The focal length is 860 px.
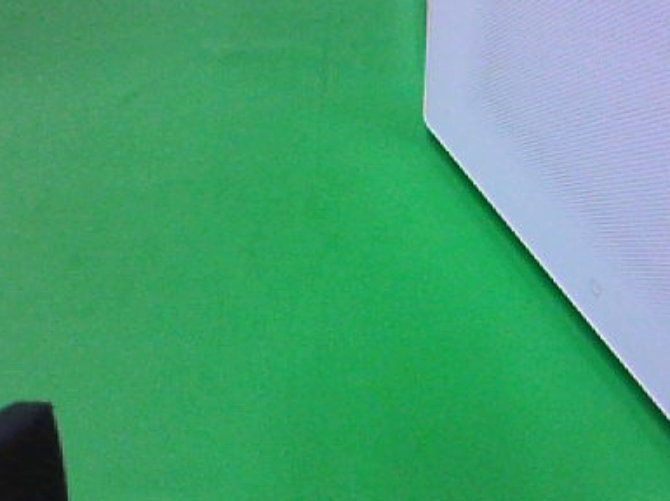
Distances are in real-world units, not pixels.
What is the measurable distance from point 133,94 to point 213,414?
0.251m

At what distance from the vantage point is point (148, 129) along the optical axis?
0.548m

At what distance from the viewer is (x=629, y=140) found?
0.332 m

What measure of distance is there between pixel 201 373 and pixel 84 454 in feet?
0.204

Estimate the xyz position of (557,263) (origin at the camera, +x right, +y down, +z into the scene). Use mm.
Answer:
(111, 7, 421)

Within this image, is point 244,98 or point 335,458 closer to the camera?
point 335,458

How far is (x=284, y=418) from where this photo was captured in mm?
405

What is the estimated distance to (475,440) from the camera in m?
0.388

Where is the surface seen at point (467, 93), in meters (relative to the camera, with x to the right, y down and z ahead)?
(0.070, -0.083, 0.448)

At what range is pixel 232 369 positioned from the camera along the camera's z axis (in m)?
0.425

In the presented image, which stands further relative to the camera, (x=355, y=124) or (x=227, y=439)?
(x=355, y=124)

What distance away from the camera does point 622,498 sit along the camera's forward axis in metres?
0.364

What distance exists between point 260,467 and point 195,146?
22.1cm

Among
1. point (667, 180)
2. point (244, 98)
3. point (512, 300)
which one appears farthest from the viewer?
point (244, 98)

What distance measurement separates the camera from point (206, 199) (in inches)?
19.80

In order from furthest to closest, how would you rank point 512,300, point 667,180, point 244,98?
1. point 244,98
2. point 512,300
3. point 667,180

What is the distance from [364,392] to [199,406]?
78mm

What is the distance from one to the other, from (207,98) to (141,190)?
0.284 feet

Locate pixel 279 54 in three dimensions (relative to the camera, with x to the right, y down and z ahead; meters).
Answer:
(-0.037, -0.133, 0.588)

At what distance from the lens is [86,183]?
51.9 cm

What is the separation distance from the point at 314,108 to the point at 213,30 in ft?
0.381

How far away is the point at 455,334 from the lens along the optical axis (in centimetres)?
42.7
